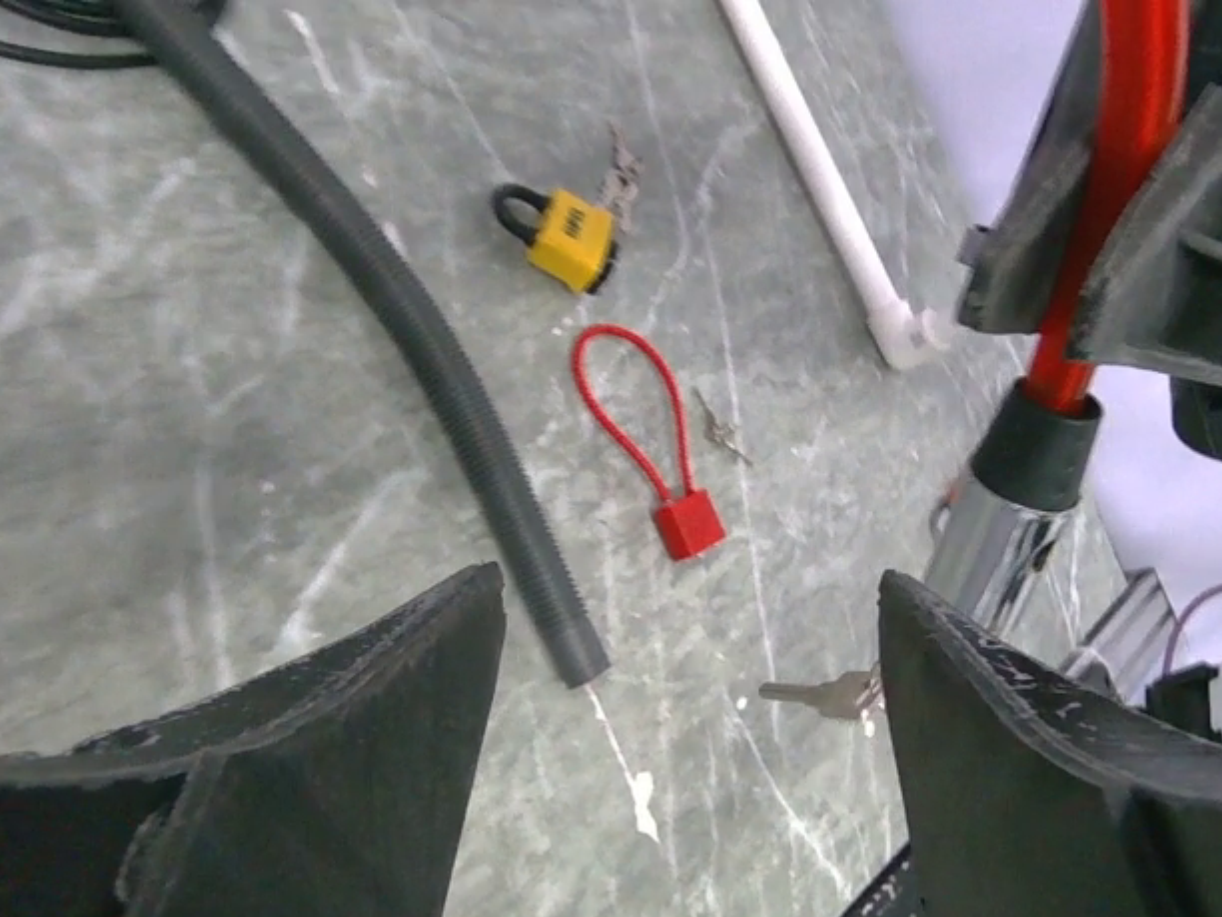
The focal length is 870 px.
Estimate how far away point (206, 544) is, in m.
0.328
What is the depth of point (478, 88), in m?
0.479
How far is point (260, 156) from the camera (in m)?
0.370
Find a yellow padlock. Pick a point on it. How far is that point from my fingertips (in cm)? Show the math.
Where the fingertips would meet: pixel (689, 586), depth ≈ 14.9 cm
Yellow padlock: pixel (570, 238), depth ≈ 45.6 cm
Forward = object depth - fingertip depth = 45.6 - 14.9 = 30.7 cm
Right of the fingertips ≈ -7.6 cm
Down from the fingertips ≈ -14.8 cm
Straight-line distance = √(forward² + right² + down²) = √(30.7² + (-7.6)² + (-14.8)²) = 34.9 cm
